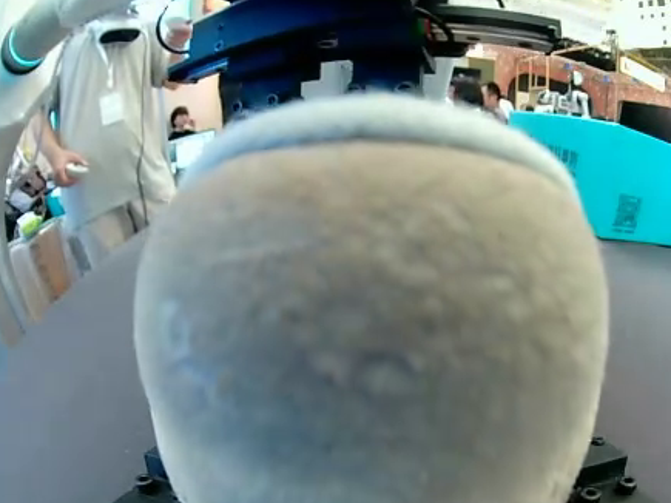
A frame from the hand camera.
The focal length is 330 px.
What's the depth to the point at (250, 304)? It's roughly 4.2 cm from the lens.
Depth of the point at (295, 406) from the viewer? Depth: 3.9 cm.
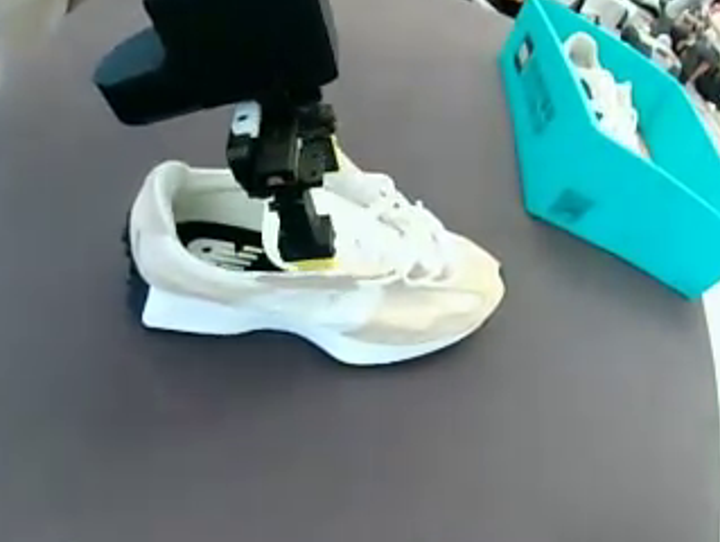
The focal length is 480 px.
What's the depth to the point at (448, 491)? It's roughly 32.8 cm from the lens.
Depth of the point at (475, 434) from the viewer? Depth: 35.8 cm.
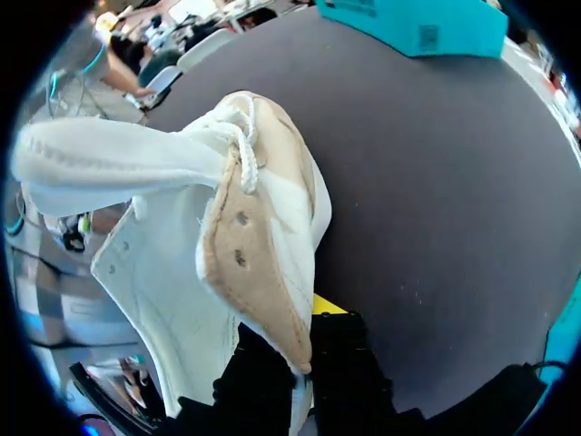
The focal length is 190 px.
What's the depth to the point at (351, 272)? It's roughly 13.9 cm from the lens.
Depth of the point at (310, 64) from the viewer? Depth: 21.2 cm.
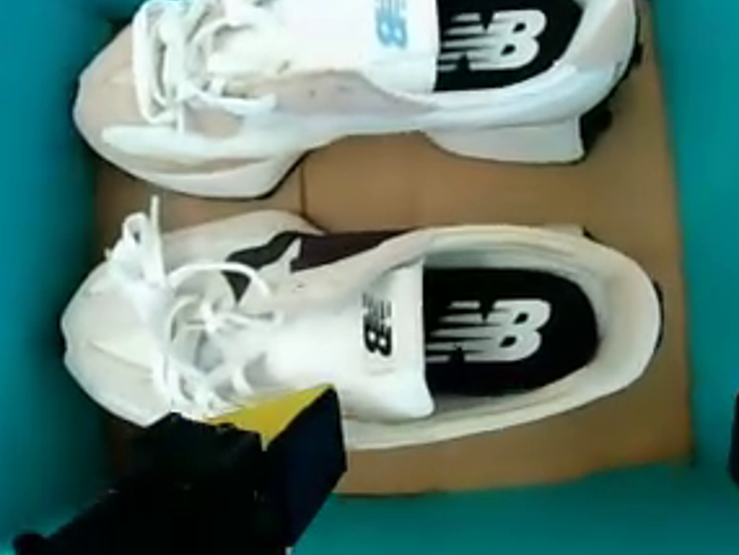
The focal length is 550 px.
What's the depth to the point at (359, 418)? It's roughly 19.5 cm from the lens.
Depth of the point at (102, 68) from the viewer? Depth: 24.5 cm.
